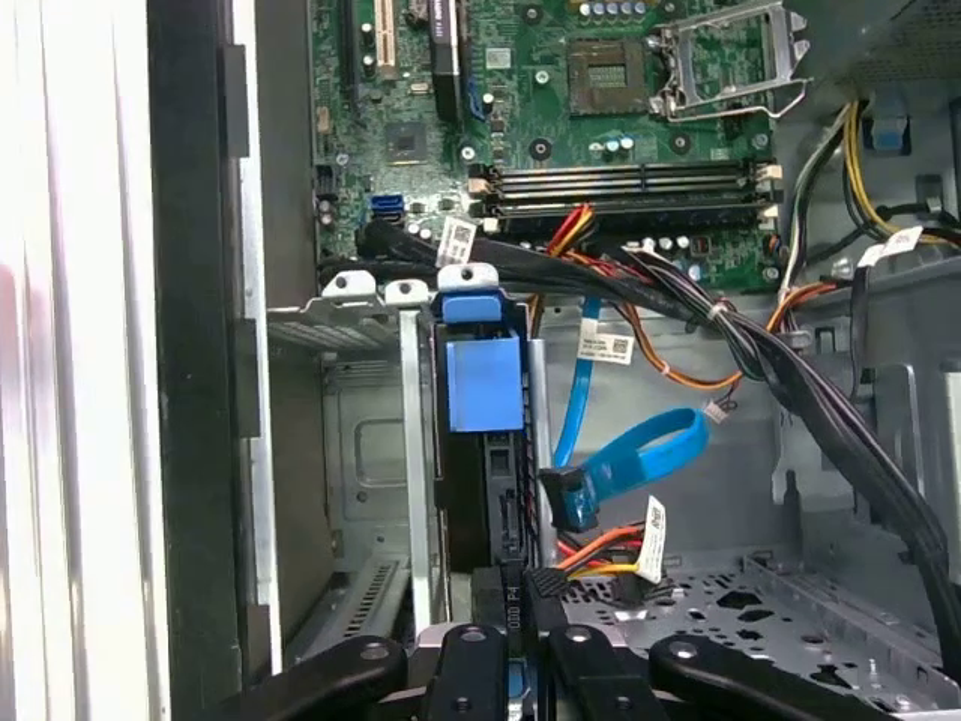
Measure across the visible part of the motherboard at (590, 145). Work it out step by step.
Physical size: about 24.3 cm
Edge pixels: (316, 145), (771, 145)
Size in pixels = 771 - 316 = 455 px
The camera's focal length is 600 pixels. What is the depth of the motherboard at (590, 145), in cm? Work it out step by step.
Depth = focal length * physical size / size in pixels = 600 * 24.3 / 455 = 32.0 cm
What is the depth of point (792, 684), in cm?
9.9
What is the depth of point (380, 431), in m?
0.32
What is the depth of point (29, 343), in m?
0.33
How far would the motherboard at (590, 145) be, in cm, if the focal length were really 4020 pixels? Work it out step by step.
Depth = focal length * physical size / size in pixels = 4020 * 24.3 / 455 = 214.7 cm
